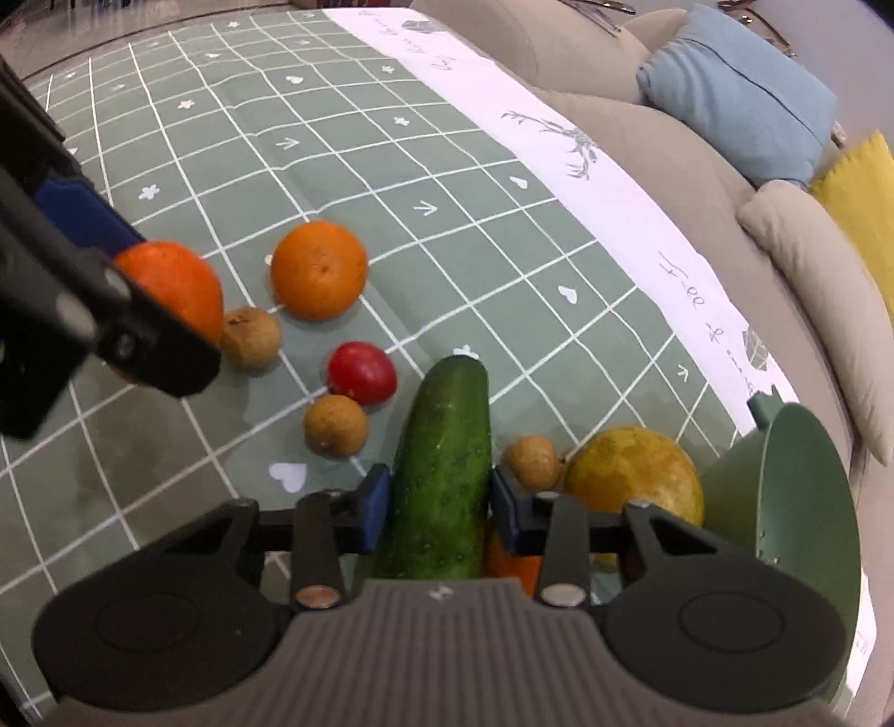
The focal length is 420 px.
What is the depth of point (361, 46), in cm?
35.0
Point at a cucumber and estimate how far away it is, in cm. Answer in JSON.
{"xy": [433, 538], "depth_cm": 12.2}
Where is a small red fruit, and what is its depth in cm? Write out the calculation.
Pixel: (361, 372)
Edge pixels: (330, 358), (396, 388)
Size in the image = √((396 - 330)² + (388 - 358)²) = 72 px
Real size ≈ 3.0 cm
Depth = focal length × real size / size in the image = 420 × 3.0 / 72 = 17.5 cm
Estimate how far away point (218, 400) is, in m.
0.164
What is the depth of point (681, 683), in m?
0.035
